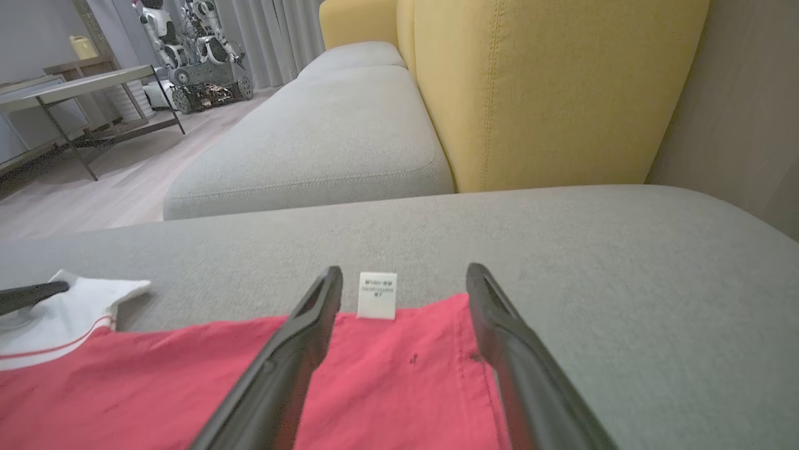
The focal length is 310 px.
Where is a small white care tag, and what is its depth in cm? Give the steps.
Location: (377, 295)
Edges: (376, 318), (378, 272)
Span in the image = √((378 - 376)² + (318 - 272)²) = 46 px
Physical span ≈ 3.2 cm
Distance from the camera = focal length × physical span / span in the image = 310 × 3.2 / 46 = 21.6 cm
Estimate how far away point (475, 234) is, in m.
0.301
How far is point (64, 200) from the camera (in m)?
1.489
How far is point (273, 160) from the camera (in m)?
0.582
